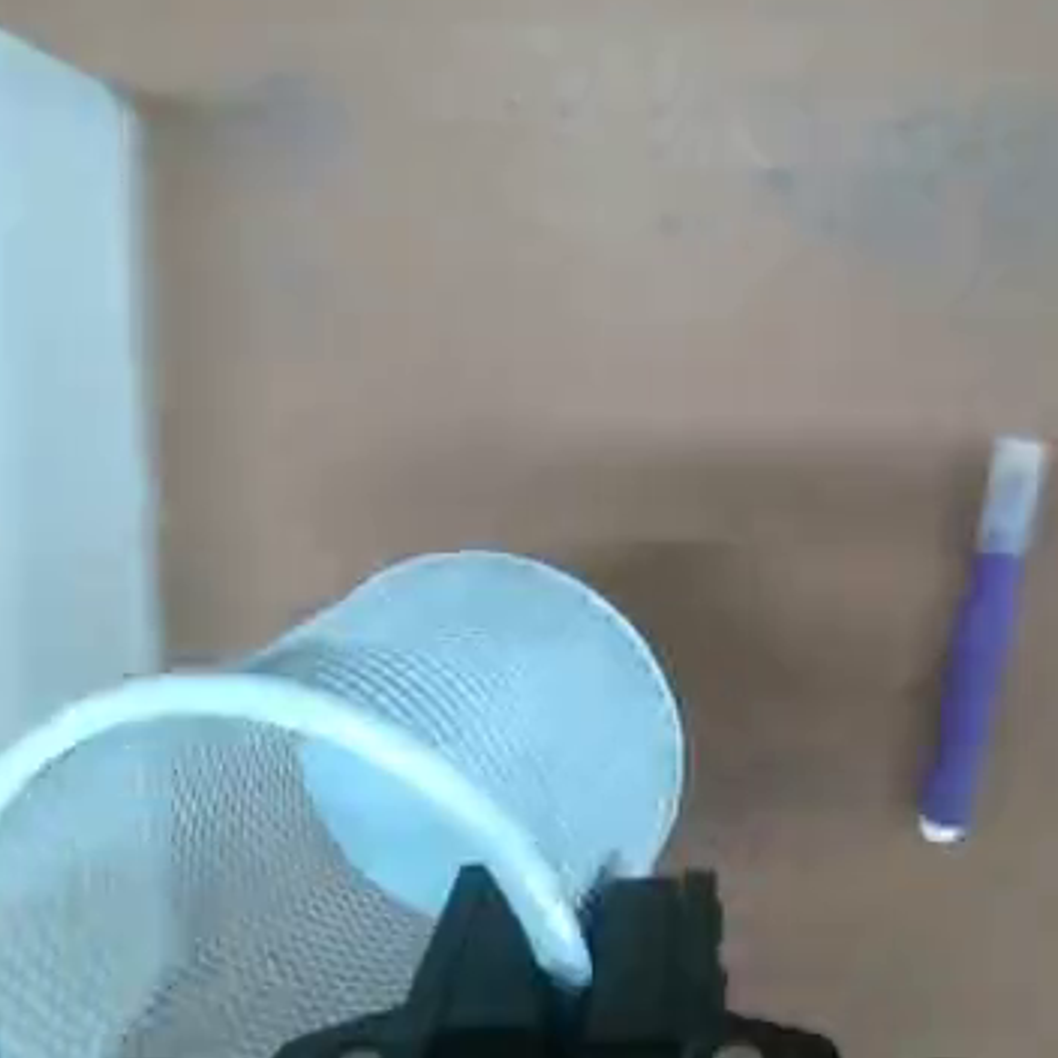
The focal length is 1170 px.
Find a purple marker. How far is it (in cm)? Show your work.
Pixel: (984, 662)
Opposite edges: (938, 844), (1023, 441)
Size in the image = sqrt((1023 - 938)**2 + (844 - 441)**2) = 412 px
Real size ~ 13.2 cm
Distance = focal length * real size / size in the image = 1170 * 13.2 / 412 = 37.5 cm
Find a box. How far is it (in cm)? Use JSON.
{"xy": [25, 377], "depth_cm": 29.6}
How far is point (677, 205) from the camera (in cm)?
34.4
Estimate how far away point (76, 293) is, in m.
0.322
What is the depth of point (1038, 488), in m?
0.352
